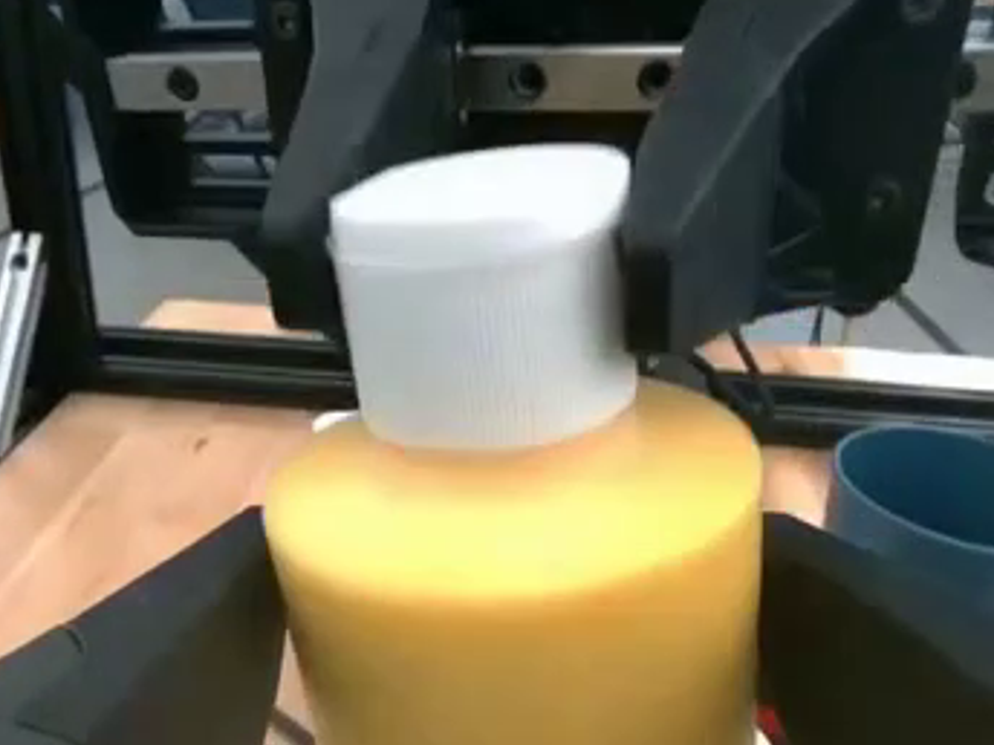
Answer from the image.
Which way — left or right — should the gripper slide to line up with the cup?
right
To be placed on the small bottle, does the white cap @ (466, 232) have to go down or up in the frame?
down
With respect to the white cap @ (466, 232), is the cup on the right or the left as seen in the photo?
right
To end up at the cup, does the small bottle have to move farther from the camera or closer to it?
farther
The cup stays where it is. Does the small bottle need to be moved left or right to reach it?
right
